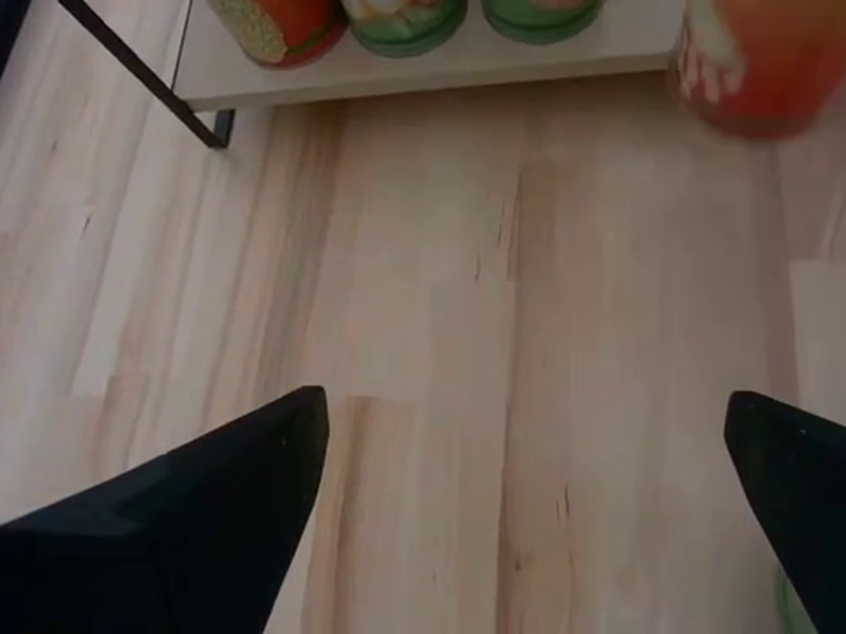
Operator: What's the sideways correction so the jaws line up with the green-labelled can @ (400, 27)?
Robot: Best guess: 5.7 cm to the left.
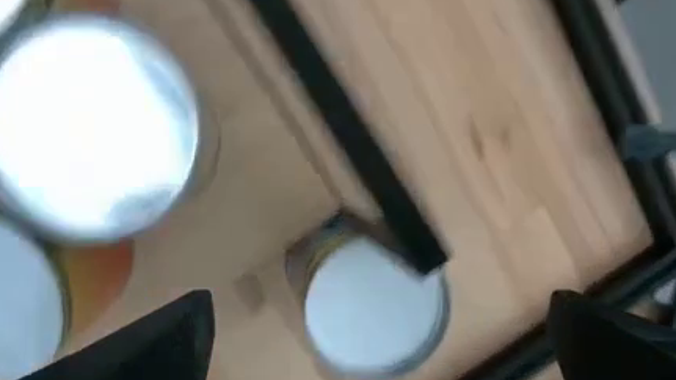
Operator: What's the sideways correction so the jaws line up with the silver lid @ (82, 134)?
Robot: Best guess: 9.2 cm to the left.
